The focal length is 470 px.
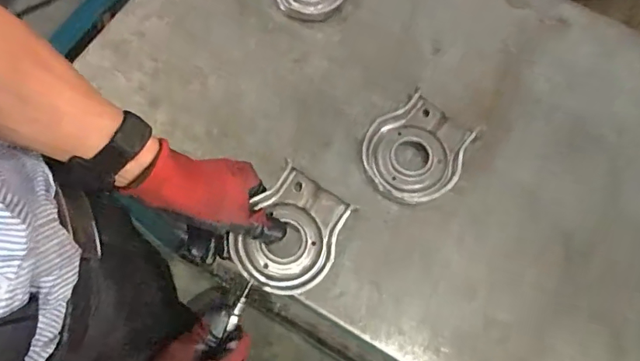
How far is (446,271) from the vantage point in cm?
48.9

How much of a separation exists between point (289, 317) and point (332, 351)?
0.118m

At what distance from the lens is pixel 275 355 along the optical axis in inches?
44.18

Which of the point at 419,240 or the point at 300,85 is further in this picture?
the point at 300,85

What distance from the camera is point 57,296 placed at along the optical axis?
0.301 metres

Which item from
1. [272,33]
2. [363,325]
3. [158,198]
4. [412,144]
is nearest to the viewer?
[158,198]

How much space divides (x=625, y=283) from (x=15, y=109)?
55.8 cm

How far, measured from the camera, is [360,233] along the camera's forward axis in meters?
0.496

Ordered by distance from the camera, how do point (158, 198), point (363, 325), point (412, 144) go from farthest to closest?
1. point (412, 144)
2. point (363, 325)
3. point (158, 198)

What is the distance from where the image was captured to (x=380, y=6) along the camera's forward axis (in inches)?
24.01

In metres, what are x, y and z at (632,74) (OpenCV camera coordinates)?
(0.376, -0.127, 0.579)

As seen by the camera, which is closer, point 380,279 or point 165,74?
point 380,279

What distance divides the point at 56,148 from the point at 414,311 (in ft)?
1.159

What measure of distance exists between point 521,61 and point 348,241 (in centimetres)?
30.1

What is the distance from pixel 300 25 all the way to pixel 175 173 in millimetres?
300

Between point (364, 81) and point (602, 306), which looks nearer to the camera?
point (602, 306)

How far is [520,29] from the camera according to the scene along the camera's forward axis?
1.914ft

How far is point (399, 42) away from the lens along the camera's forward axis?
58.0 cm

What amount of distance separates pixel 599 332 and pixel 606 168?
179 millimetres

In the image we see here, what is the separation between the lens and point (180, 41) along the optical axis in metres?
0.574

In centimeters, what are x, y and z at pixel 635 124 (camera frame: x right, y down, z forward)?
(36.0, -6.3, 54.8)

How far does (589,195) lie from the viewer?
519mm

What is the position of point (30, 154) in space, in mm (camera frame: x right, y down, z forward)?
(-205, -18, 326)
